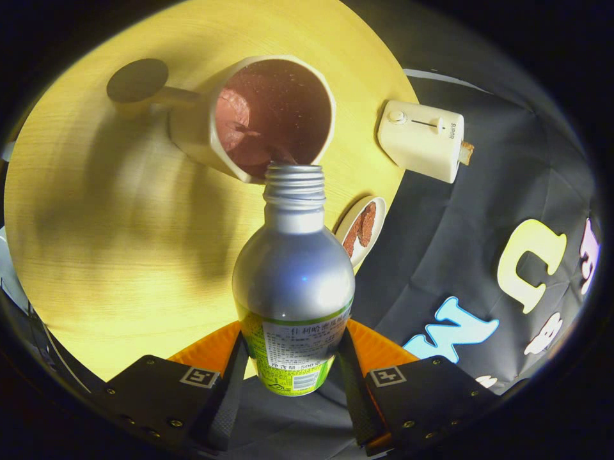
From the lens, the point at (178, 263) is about 190 millimeters away.
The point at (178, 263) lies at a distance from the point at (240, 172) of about 155 millimeters.
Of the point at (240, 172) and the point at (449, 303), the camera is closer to the point at (240, 172).
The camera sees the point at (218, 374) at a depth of 62 millimeters.
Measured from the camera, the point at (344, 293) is 91 millimeters away.
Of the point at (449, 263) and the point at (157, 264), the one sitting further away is the point at (449, 263).
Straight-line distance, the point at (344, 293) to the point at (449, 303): 688 millimeters.
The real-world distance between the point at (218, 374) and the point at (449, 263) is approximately 709 millimeters.
